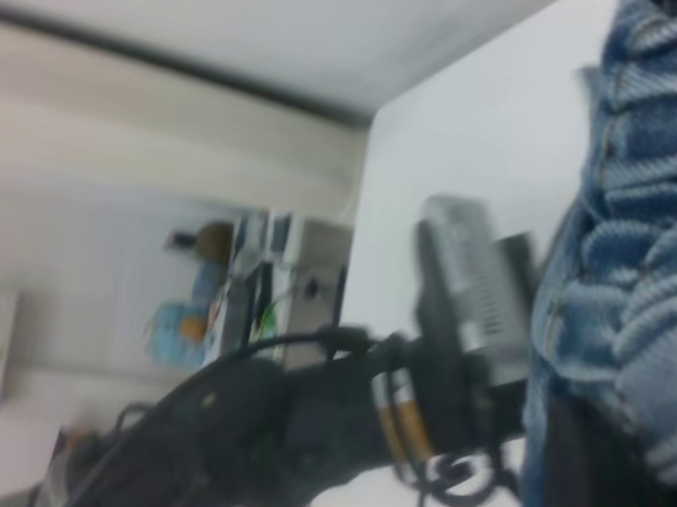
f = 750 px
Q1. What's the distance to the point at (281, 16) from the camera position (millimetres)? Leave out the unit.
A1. 820

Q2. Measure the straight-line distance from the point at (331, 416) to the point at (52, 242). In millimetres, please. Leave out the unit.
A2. 2702

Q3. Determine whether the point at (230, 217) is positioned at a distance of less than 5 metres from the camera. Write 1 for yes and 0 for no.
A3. 1

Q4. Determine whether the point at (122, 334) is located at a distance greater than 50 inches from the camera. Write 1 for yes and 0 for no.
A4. 1

